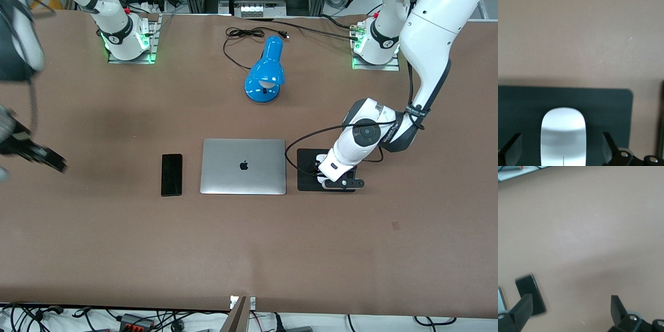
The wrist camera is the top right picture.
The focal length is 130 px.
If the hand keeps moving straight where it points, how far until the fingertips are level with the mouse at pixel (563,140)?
0.9 centimetres
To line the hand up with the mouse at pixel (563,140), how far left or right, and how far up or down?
0.1 centimetres left, then 1.1 centimetres down
